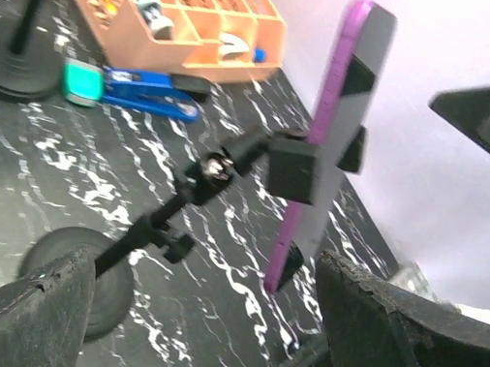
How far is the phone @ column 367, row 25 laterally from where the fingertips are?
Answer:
2.6 in right
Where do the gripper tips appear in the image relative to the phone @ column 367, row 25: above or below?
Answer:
Below
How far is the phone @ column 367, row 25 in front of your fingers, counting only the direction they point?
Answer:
3.2 in
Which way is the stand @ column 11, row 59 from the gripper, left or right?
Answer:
Left
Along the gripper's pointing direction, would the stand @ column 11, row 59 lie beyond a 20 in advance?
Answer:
No
